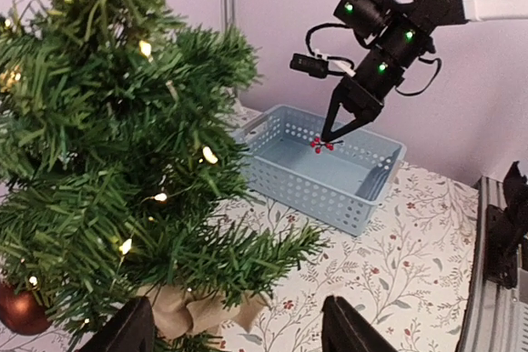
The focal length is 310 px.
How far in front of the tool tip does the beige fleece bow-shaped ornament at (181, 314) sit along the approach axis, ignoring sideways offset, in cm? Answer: Along where the gripper points, the separation between its tips and the beige fleece bow-shaped ornament at (181, 314) is 5.6 cm.
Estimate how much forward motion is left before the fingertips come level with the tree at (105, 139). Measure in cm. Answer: Looking down the gripper's axis, the fingertips are behind the tree at (105, 139) by 7.0 cm.
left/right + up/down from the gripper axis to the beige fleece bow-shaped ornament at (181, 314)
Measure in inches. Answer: To line the gripper up with the beige fleece bow-shaped ornament at (181, 314) in its own frame, it should move 1.4 in to the left and 3.2 in down.
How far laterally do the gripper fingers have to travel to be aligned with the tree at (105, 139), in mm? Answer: The left/right displacement of the tree at (105, 139) relative to the tool tip is 65 mm to the left.
